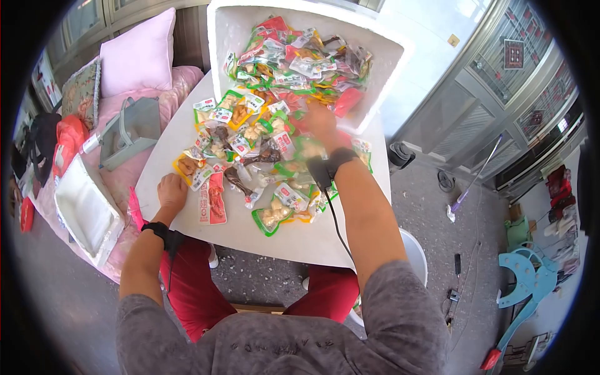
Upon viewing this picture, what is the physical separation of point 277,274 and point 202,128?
70.3 centimetres

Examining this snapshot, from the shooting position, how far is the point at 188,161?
0.478m

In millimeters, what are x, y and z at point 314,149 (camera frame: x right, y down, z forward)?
(36, -106, 521)

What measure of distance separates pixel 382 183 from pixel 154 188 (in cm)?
69.5

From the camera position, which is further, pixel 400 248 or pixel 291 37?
pixel 291 37

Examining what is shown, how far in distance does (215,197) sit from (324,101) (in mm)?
463

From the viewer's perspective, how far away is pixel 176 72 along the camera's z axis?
65.8 cm

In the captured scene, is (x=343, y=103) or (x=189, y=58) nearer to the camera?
(x=343, y=103)

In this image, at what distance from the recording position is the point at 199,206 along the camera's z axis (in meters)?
0.442

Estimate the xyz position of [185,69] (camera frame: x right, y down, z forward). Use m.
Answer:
(-0.567, -0.579, 0.676)

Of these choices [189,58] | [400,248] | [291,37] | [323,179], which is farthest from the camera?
[189,58]

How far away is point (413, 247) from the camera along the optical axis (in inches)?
30.85

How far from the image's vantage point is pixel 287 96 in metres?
0.575

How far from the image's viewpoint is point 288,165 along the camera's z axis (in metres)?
0.495

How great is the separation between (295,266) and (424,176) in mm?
1199

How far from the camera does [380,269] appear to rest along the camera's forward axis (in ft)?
0.693

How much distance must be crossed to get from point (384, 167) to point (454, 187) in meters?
1.336

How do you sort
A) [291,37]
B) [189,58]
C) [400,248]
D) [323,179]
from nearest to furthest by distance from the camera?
[400,248] < [323,179] < [291,37] < [189,58]

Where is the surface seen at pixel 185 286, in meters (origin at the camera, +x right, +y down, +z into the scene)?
(-0.285, 0.243, 0.362)

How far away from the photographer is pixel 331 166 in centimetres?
36.7

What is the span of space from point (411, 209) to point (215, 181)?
1.190 meters

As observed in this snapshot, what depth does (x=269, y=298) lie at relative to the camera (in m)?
0.779

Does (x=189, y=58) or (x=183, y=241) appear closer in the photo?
(x=183, y=241)
